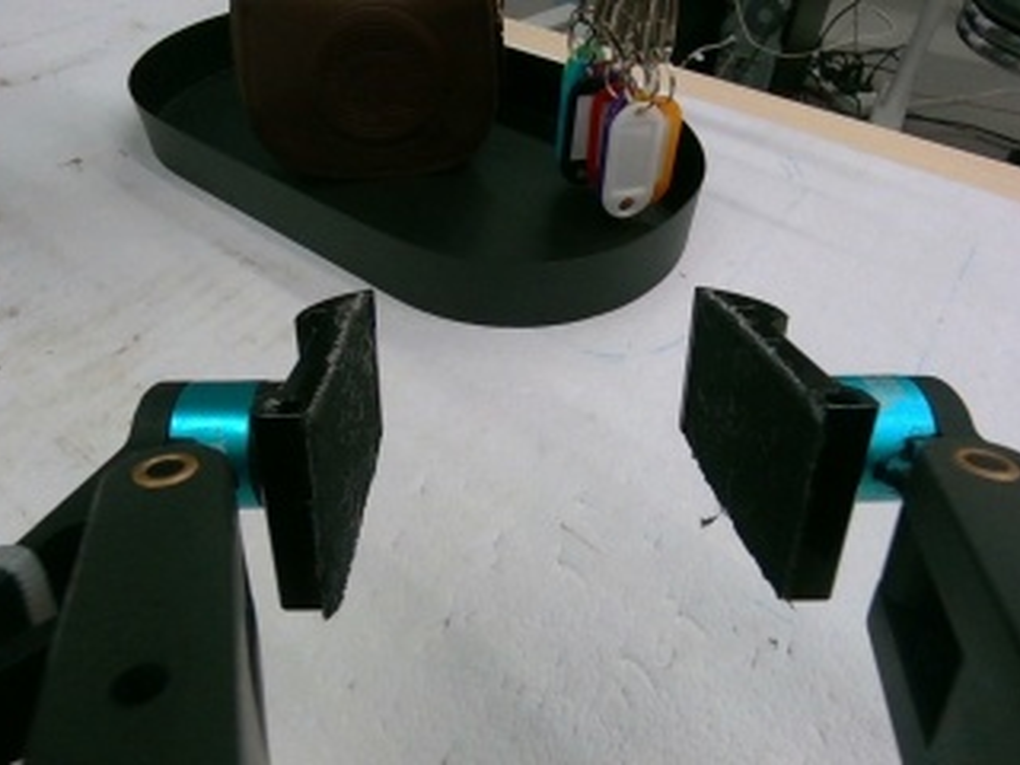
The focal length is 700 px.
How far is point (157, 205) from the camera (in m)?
0.31
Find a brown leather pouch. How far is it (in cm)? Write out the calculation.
Location: (368, 71)
Edge pixels: (243, 89), (495, 89)
Span in the image = 495 - 243 = 252 px
Actual span ~ 10.5 cm
Depth = focal length * actual span / span in the image = 700 * 10.5 / 252 = 29.2 cm
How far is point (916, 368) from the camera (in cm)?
24.0
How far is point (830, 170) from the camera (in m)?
0.33
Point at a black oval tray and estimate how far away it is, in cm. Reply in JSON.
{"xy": [479, 215], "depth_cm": 30.4}
